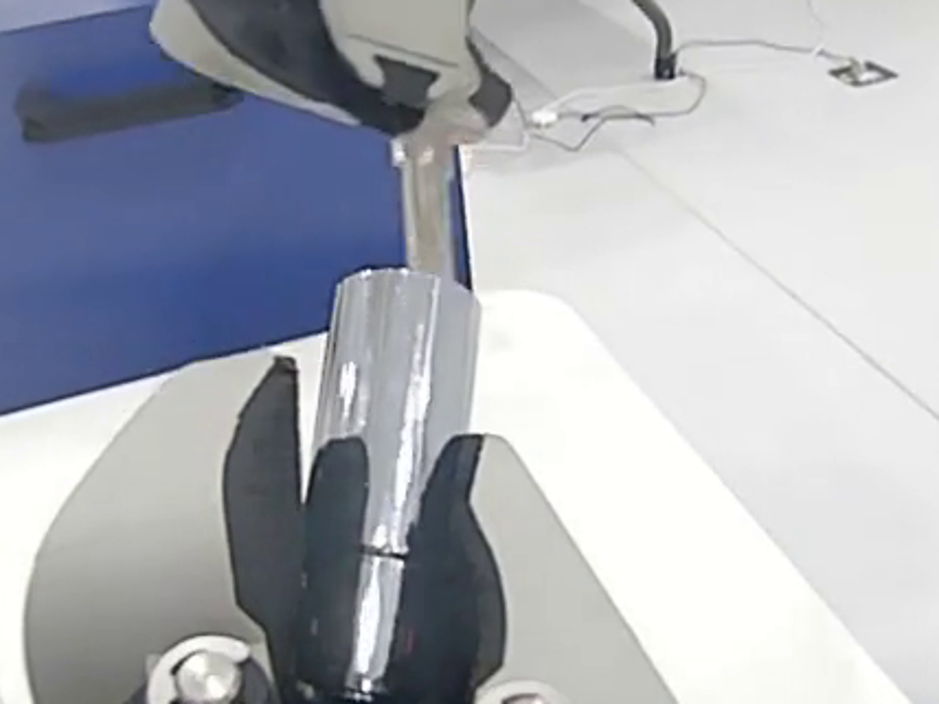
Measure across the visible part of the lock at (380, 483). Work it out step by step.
Real span ≈ 4.4 cm
Endpoints: (353, 645), (416, 269)
Span in the image = √((416 − 353)² + (645 − 269)²) = 381 px
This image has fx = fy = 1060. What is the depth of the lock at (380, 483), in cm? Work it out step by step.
Distance = focal length × real span / span in the image = 1060 × 4.4 / 381 = 12.2 cm
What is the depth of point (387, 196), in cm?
71.4
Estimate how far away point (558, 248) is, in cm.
208.1
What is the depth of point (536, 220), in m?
2.177
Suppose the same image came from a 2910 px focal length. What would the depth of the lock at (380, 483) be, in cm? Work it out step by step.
Distance = focal length × real span / span in the image = 2910 × 4.4 / 381 = 33.6 cm
